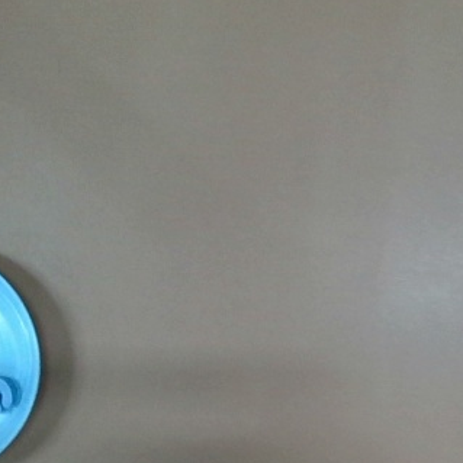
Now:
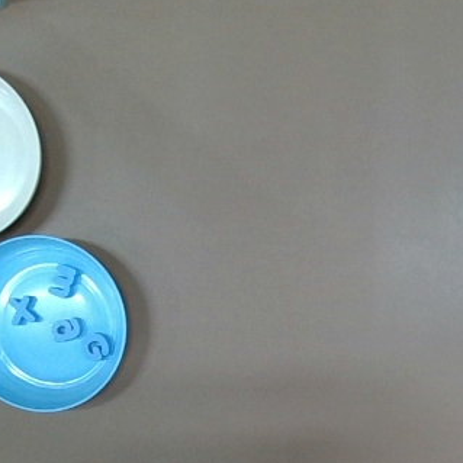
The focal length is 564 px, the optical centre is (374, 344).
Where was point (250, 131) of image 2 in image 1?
[228, 124]
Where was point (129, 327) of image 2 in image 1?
[44, 369]
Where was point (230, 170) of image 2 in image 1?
[198, 172]
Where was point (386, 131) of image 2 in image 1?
[405, 141]
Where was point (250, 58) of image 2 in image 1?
[235, 30]
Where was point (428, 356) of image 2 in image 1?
[440, 427]
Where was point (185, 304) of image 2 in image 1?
[124, 343]
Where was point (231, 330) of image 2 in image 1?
[185, 381]
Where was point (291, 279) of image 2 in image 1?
[270, 319]
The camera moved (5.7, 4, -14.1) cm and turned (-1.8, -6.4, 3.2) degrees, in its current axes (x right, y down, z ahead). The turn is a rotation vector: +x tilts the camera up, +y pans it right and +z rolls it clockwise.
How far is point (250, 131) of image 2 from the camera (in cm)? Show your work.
In image 1: (228, 124)
Lens distortion: small
Without the rotation = (228, 124) rotated by (1.8, 6.4, -3.2) degrees = (280, 115)
Parallax in x = 280 - 250 = 30 px
Pixels from centre = 280 - 374 = -94 px
Depth = (focal length * move right - pixels from centre * move ahead) / parallax = (564 * 5.7 - (-94) * (-14.1)) / 30 = (3214.8 - 1325.4) / 30 = 1889.4 / 30 = 63.0 cm
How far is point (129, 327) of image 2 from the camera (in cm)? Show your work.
In image 1: (44, 369)
Lens distortion: small
Without the rotation = (44, 369) rotated by (1.8, 6.4, -3.2) degrees = (125, 366)
Parallax in y = 366 - 327 = 39 px
Pixels from centre = 366 - 344 = 22 px
Depth = (focal length * move down - pixels from centre * move ahead) / parallax = (564 * 4 - 22 * (-14.1)) / 39 = (2256 - (-310.2)) / 39 = 2566.2 / 39 = 65.8 cm
